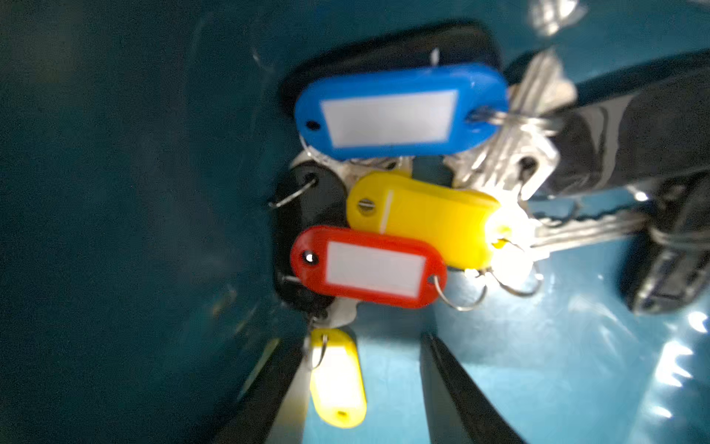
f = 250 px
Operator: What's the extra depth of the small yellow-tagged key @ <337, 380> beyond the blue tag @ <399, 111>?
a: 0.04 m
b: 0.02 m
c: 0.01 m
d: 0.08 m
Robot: a
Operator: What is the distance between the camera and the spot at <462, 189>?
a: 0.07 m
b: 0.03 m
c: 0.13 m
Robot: a
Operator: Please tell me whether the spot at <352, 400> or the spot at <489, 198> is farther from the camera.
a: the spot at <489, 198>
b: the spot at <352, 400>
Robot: b
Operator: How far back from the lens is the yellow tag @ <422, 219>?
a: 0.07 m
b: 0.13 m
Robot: a
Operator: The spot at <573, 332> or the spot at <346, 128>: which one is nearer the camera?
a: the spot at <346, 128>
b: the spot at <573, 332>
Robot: a
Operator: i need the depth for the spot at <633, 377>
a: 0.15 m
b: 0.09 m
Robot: b
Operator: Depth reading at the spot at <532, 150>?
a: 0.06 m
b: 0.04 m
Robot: a
